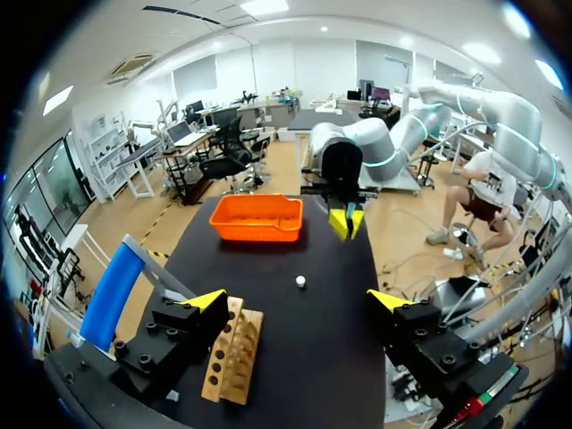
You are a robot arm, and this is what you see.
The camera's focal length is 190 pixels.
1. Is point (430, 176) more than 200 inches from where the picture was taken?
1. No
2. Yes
1.
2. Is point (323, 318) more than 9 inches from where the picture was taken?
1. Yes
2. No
1.
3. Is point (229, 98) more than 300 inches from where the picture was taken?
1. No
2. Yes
1.
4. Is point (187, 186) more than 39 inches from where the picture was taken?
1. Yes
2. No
1.
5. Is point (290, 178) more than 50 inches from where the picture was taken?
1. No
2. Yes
2.
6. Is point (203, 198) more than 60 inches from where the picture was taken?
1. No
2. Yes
2.
